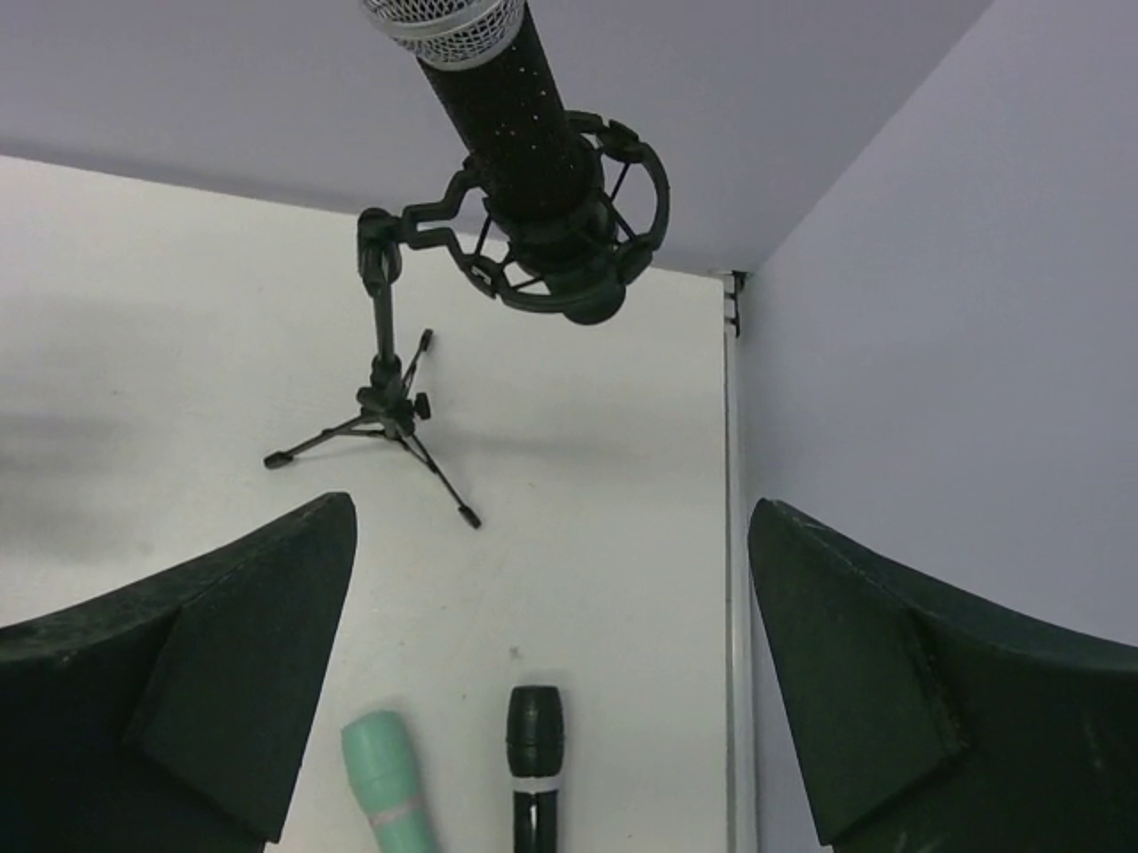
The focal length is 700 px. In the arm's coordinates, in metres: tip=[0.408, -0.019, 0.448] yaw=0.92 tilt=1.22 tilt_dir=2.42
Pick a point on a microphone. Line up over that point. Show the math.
Microphone: pixel (507, 107)
Spot straight below the gripper: (446, 634)
Gap right in the picture ≈ -0.009 m (as if seen from straight overhead; perspective puts the point's pixel right of the landing spot)
Gap up in the picture ≈ 0.145 m
Picture right, in the arm's axes = (cos(yaw), sin(yaw)) = (cos(0.92), sin(0.92)) = (0.606, 0.796)
Picture up, in the arm's axes = (-sin(yaw), cos(yaw)) = (-0.796, 0.606)
Move = gap right * picture right + gap up * picture up = -0.009 * (0.606, 0.796) + 0.145 * (-0.796, 0.606) = (-0.121, 0.081) m
Goal = tip + move = (0.408, -0.019) + (-0.121, 0.081) = (0.287, 0.062) m
Distance to move = sqrt((-0.121)^2 + 0.081^2) = 0.146 m
Lined up before the move (within 0.02 m)? 0.146 >= 0.02, so no
